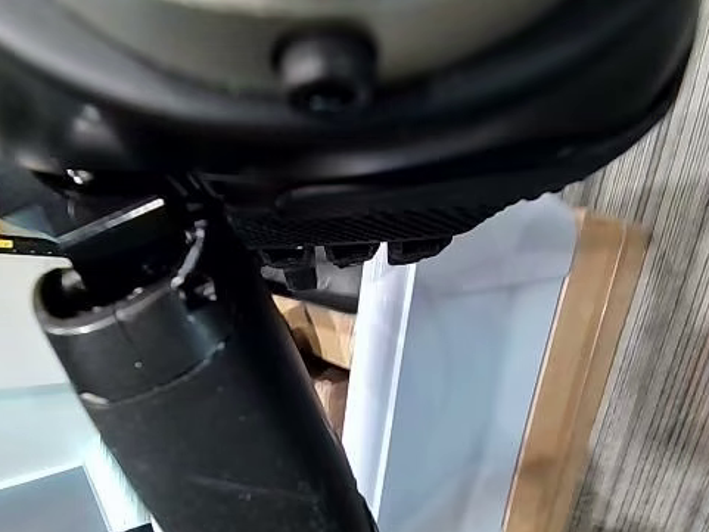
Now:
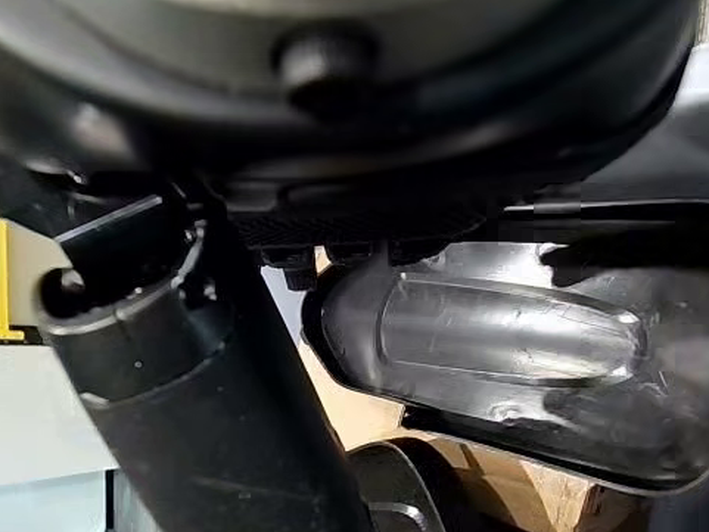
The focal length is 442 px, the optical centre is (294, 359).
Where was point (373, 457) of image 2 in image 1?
hidden
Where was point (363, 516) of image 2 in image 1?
on the gripper
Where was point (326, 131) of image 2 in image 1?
on the gripper
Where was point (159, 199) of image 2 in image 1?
on the gripper
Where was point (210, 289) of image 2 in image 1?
on the gripper
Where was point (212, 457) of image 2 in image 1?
on the gripper
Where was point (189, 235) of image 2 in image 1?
on the gripper
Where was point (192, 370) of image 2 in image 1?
on the gripper
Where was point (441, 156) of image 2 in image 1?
on the gripper
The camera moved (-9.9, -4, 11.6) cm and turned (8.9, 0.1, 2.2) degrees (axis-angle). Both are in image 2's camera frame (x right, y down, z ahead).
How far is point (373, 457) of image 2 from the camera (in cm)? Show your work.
Match in image 1: hidden, so can't triangulate
Depth by eye: about 29.4 cm
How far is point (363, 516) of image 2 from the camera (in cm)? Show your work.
Match in image 1: it moves with the camera, so can't triangulate
Depth by eye: about 7.9 cm
